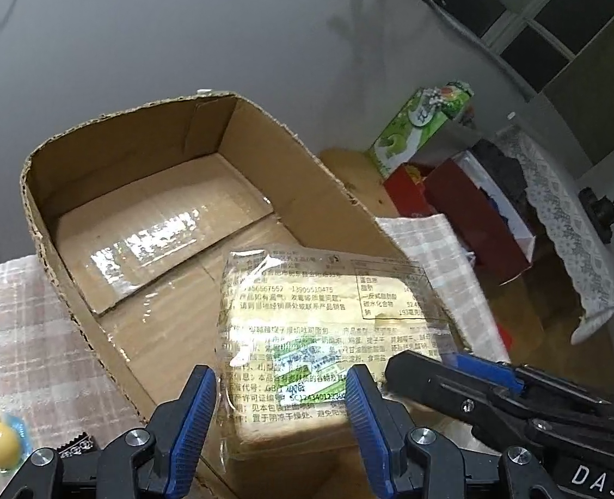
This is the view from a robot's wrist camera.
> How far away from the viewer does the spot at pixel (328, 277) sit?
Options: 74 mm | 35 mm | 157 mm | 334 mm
157 mm
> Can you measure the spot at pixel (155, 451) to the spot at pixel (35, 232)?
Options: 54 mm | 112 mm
112 mm
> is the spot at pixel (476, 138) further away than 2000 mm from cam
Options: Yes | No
No
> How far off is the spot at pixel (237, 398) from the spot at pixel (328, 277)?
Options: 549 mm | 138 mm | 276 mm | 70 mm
70 mm
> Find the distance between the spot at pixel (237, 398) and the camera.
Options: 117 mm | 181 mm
117 mm
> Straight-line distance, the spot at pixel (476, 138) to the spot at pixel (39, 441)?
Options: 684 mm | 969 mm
969 mm
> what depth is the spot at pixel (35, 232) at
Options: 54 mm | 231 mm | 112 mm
112 mm
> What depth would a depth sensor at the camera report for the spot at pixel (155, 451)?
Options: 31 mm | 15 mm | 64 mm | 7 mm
64 mm
